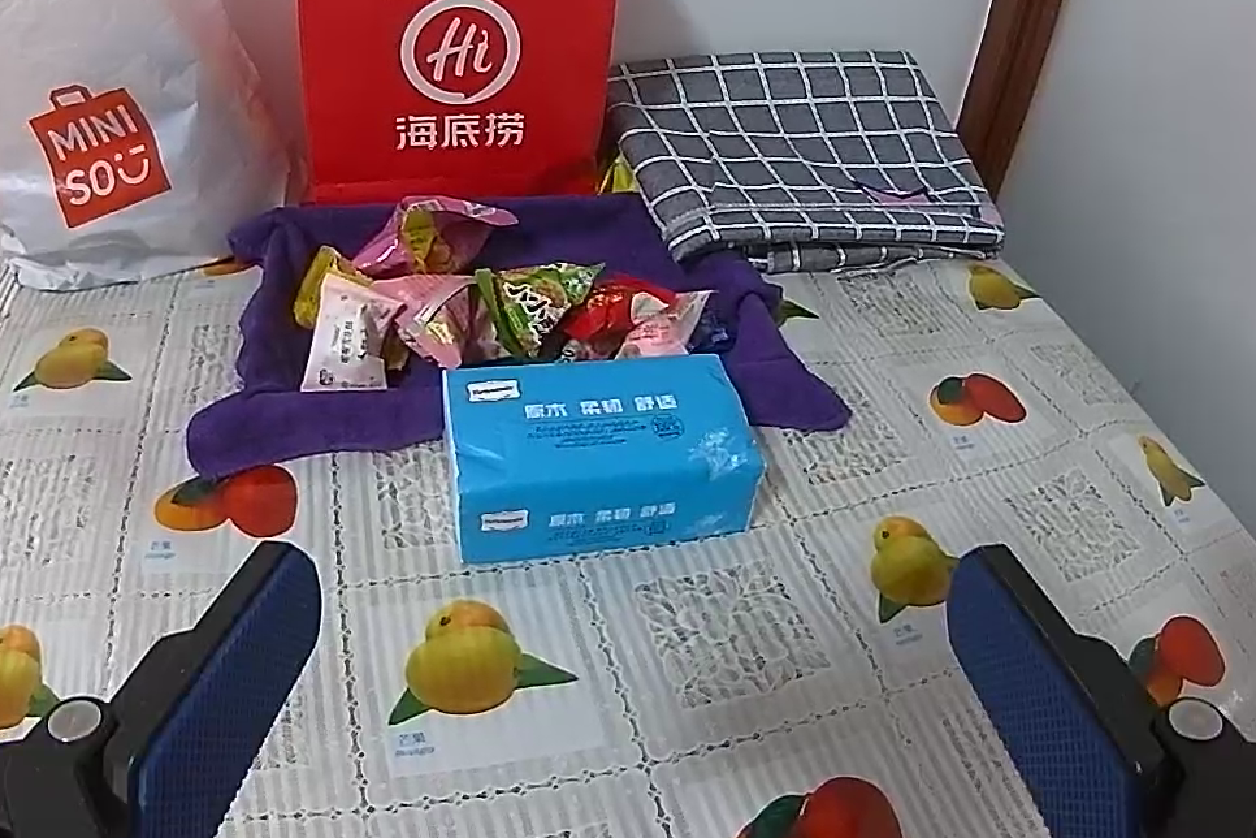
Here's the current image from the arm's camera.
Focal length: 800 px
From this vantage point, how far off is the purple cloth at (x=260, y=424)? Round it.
Approximately 41 cm.

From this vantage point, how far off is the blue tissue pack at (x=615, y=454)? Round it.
Approximately 38 cm.

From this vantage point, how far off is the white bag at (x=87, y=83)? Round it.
Approximately 42 cm.

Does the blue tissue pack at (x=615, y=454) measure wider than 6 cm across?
Yes.

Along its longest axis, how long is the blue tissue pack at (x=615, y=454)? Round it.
Approximately 15 cm.

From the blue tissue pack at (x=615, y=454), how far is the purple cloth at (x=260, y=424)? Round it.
Approximately 20 cm.

